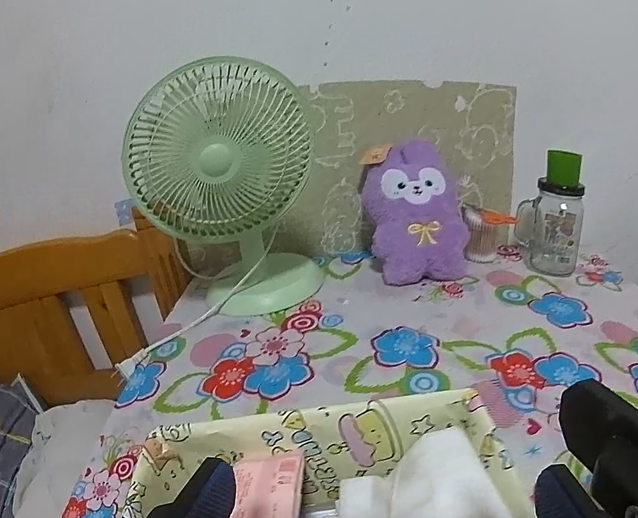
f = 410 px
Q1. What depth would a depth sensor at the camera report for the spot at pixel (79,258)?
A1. It's about 66.6 centimetres away.

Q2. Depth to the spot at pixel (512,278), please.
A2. The spot at pixel (512,278) sits about 54.9 centimetres away.

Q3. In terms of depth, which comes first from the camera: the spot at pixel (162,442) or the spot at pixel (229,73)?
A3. That's the spot at pixel (162,442).

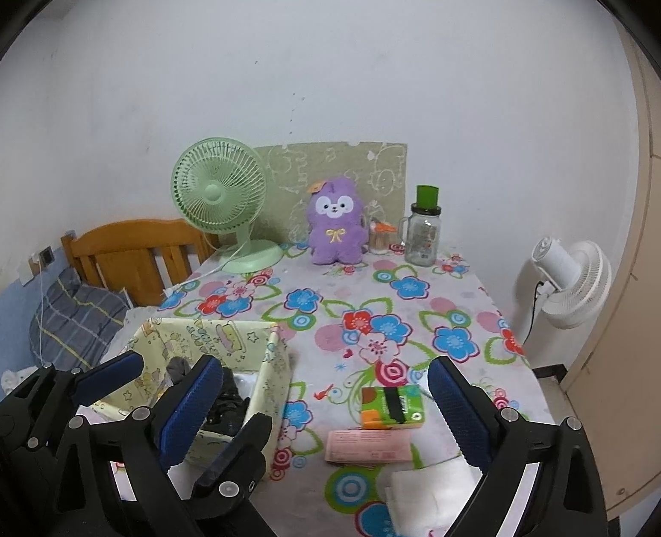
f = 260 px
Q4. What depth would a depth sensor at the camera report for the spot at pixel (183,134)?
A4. It's about 62.6 centimetres away.

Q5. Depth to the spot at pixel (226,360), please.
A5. The spot at pixel (226,360) sits about 31.1 centimetres away.

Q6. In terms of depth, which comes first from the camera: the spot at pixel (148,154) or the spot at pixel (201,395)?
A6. That's the spot at pixel (201,395).

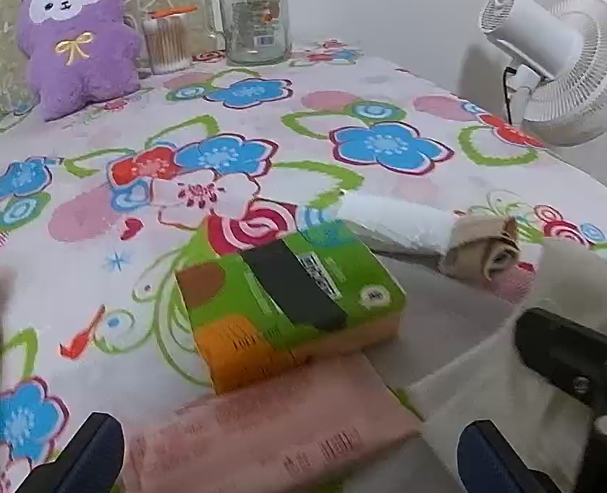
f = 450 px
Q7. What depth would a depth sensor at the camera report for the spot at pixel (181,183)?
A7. It's about 27.2 centimetres away.

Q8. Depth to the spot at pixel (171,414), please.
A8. The spot at pixel (171,414) sits about 14.2 centimetres away.

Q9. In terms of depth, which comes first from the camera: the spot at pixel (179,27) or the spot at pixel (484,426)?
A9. That's the spot at pixel (484,426).

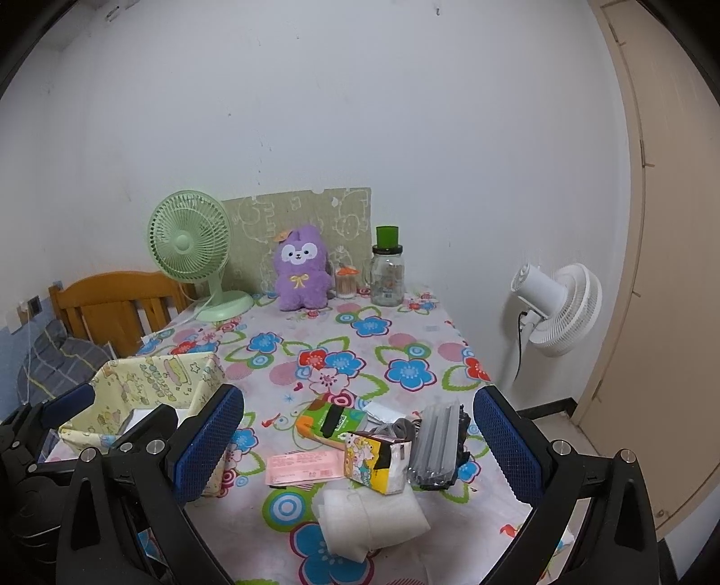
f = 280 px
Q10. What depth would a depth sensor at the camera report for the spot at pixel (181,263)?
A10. It's about 52.1 centimetres away.

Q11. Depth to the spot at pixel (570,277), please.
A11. The spot at pixel (570,277) sits about 61.8 centimetres away.

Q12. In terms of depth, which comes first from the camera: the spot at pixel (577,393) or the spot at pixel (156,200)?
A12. That's the spot at pixel (156,200).

